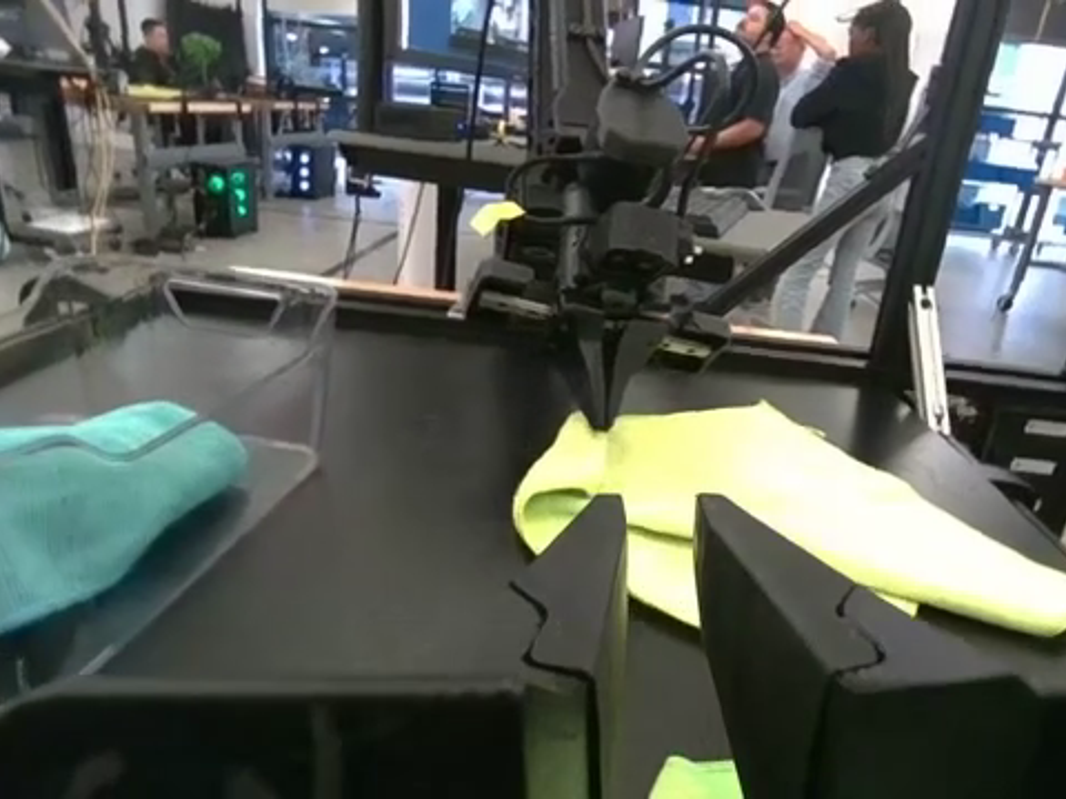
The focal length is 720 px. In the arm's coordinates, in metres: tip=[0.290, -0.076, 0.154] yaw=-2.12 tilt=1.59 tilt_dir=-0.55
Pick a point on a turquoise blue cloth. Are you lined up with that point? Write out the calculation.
Turquoise blue cloth: at (45, 500)
Where the gripper would land if lowered straight down: below the image
Error right in the image ≈ -0.217 m
Error up in the image ≈ 0.158 m
Image right, in the arm's axes = (cos(yaw), sin(yaw)) = (cos(-2.12), sin(-2.12)) = (-0.522, -0.853)
Image up, in the arm's axes = (-sin(yaw), cos(yaw)) = (0.853, -0.522)
Move = error right × image right + error up × image up = -0.217 × (-0.522, -0.853) + 0.158 × (0.853, -0.522) = (0.248, 0.103) m
Goal = tip + move = (0.290, -0.076) + (0.248, 0.103) = (0.538, 0.027) m
Length of the move = √(0.248² + 0.103²) = 0.269 m
Lined up (within 0.02 m)? 0.269 ≥ 0.02, so no
